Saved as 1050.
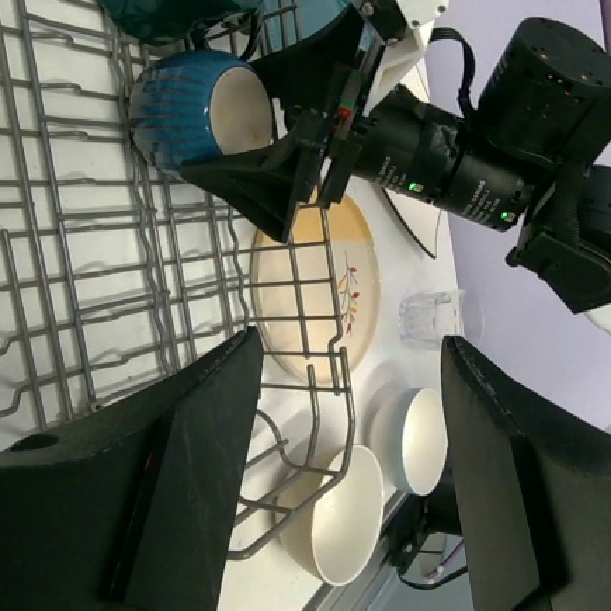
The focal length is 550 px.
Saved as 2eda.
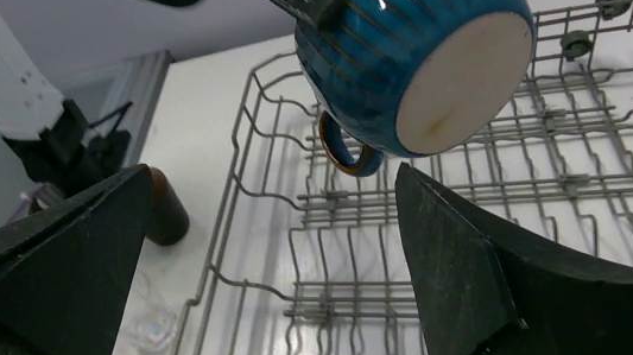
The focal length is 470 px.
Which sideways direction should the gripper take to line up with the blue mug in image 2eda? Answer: right
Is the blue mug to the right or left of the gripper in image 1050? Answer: left
